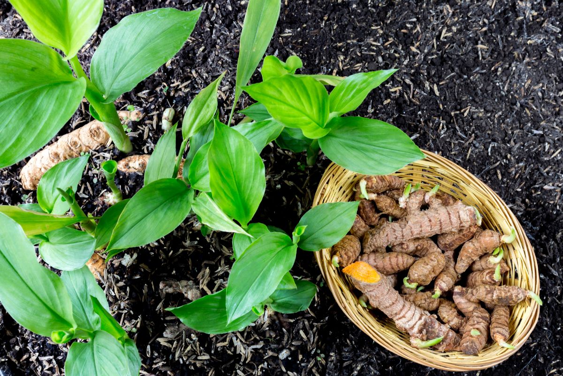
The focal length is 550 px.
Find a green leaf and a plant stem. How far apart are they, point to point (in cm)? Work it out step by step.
Green leaf: pixel (138, 48), depth ≈ 52.9 cm
Plant stem: pixel (103, 110), depth ≈ 56.5 cm
Gap in the image plane ≈ 7.1 cm
Depth gap = 56.5 − 52.9 = 3.6 cm
Distance = √(gap in the image plane² + depth gap²) = √(7.1² + 3.6²) = 8.0 cm
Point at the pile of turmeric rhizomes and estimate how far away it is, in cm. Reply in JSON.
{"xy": [428, 266], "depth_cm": 62.8}
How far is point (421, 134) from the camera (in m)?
0.749
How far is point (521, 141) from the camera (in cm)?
76.3
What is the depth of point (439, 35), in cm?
78.1
